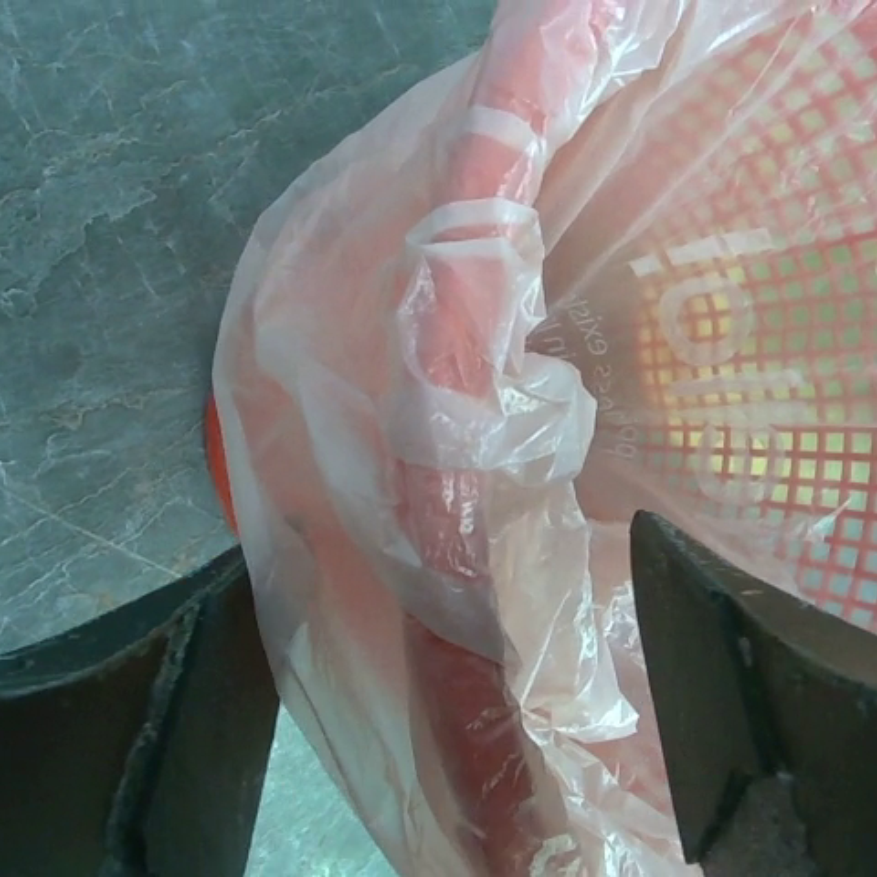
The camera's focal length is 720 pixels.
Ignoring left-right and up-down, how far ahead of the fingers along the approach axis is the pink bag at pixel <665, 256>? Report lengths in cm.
15.6 centimeters.
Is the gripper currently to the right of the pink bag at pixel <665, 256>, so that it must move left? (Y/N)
N.
